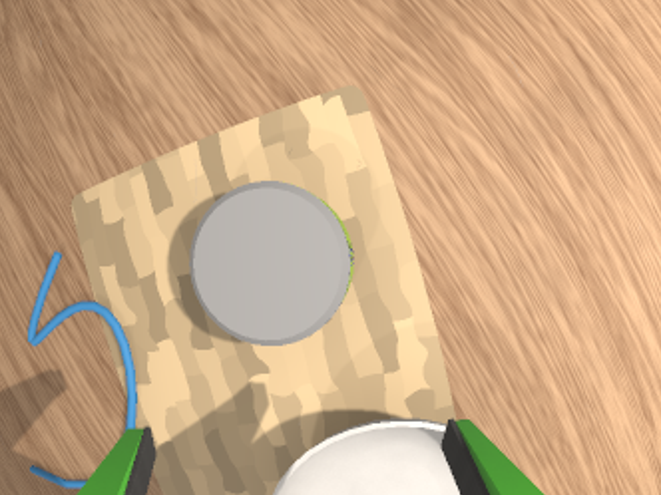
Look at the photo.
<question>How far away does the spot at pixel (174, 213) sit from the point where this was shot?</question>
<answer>26.4 centimetres.</answer>
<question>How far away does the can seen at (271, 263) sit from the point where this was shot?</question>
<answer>22.2 centimetres.</answer>
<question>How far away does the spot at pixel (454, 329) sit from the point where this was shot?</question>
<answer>24.8 centimetres.</answer>
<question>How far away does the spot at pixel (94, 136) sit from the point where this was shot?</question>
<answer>27.1 centimetres.</answer>
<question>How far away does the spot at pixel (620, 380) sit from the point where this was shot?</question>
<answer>23.6 centimetres.</answer>
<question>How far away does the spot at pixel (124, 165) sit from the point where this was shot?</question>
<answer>26.8 centimetres.</answer>
